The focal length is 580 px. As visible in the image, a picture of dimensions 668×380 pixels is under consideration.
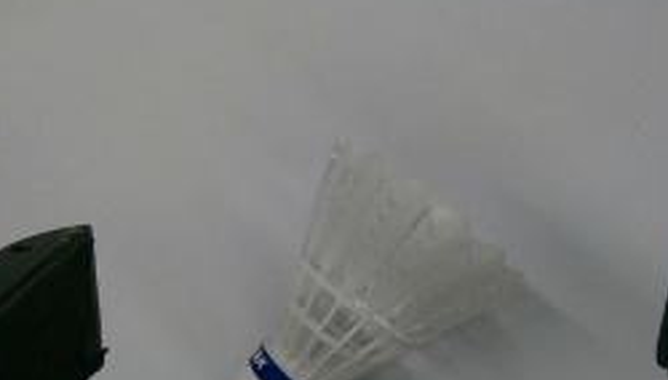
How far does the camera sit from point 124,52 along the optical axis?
240 mm

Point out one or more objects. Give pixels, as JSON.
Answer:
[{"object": "shuttlecock", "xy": [362, 287]}]

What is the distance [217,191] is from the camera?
0.671 ft

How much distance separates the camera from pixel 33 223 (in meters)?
0.20

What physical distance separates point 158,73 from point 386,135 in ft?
0.32

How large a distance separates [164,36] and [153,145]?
0.179ft

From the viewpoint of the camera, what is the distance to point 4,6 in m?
0.26

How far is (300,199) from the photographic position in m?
0.20

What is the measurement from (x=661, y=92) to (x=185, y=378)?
0.612 feet

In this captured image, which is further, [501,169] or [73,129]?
[73,129]

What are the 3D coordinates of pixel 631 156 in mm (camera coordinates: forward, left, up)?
(194, -99, 11)

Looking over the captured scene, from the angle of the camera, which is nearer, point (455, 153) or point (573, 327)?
point (573, 327)

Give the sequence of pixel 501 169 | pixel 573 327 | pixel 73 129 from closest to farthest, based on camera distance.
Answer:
pixel 573 327
pixel 501 169
pixel 73 129

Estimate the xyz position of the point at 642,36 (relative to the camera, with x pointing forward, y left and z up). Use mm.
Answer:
(219, -115, 57)

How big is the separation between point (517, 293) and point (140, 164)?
0.453 ft

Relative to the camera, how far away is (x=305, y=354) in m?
0.15

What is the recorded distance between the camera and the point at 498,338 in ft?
0.56

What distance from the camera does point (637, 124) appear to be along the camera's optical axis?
0.657 feet
